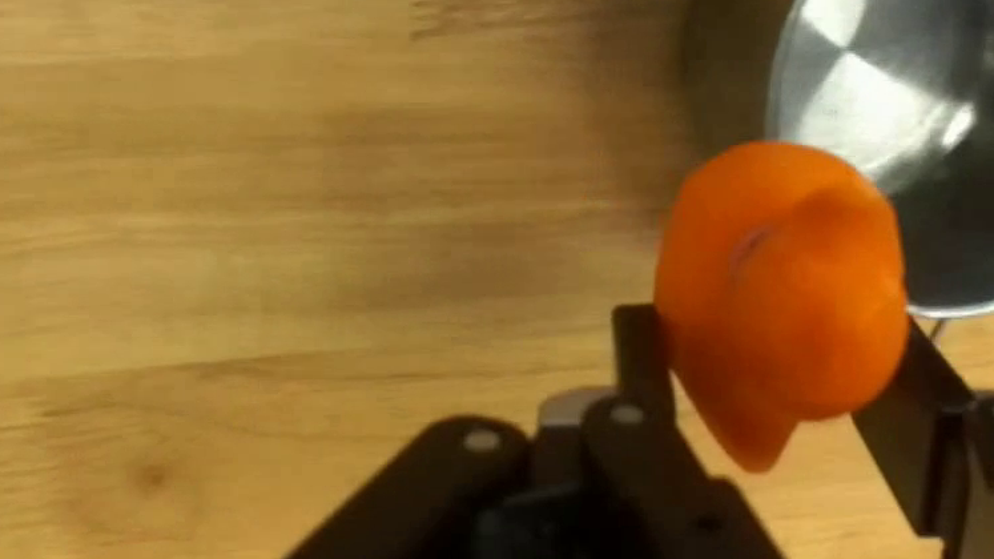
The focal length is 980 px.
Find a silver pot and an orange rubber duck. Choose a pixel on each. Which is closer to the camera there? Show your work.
Silver pot: pixel (948, 20), depth ≈ 24.3 cm
Orange rubber duck: pixel (783, 313), depth ≈ 13.6 cm
Compare the depths: 13.6 < 24.3
Closer: orange rubber duck
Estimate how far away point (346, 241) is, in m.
0.247
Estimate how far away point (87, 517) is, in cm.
25.9
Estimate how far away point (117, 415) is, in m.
0.251
